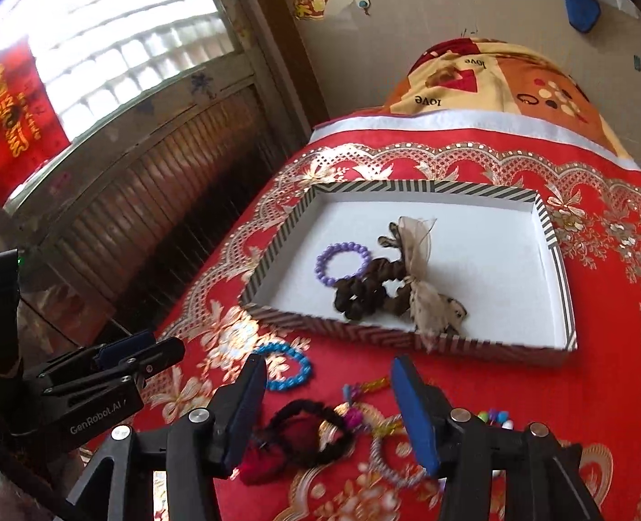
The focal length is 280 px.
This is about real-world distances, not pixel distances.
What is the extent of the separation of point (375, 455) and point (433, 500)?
0.063m

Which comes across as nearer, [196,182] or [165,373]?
[165,373]

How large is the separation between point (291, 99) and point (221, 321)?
0.699 meters

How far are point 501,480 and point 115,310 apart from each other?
57.9cm

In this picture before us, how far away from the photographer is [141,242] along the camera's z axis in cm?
44.3

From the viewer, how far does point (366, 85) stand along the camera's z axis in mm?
737

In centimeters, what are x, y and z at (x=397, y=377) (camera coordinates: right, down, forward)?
(3.2, 4.8, 10.5)

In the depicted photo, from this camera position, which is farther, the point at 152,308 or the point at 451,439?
the point at 152,308

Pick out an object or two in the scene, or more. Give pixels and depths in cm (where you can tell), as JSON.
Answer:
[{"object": "red banner", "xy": [9, 118]}, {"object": "quilt", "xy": [494, 82], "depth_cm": 41.7}, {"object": "barred window", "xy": [123, 50]}]

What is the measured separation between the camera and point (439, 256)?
29.8 centimetres

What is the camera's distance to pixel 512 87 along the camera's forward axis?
0.415 metres

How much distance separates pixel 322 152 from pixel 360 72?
1.388 feet

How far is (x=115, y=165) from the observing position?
1.209 feet

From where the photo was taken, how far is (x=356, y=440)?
0.192m

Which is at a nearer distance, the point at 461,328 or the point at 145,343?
the point at 145,343

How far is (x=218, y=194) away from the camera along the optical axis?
601 mm

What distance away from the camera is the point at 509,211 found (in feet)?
1.026

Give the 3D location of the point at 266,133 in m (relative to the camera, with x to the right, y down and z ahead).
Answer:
(-0.148, -0.352, 0.706)
